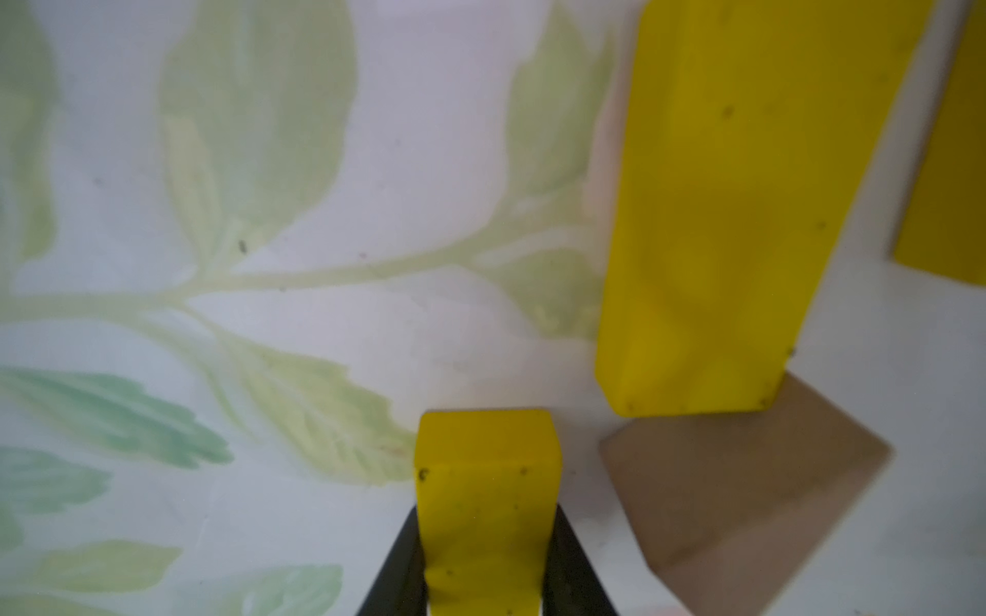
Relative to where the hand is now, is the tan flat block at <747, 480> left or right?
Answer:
right
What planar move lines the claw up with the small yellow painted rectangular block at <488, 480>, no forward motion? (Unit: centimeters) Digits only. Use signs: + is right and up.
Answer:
+0.0, +2.9
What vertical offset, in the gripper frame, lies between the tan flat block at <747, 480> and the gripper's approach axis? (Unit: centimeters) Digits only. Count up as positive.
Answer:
+3.7
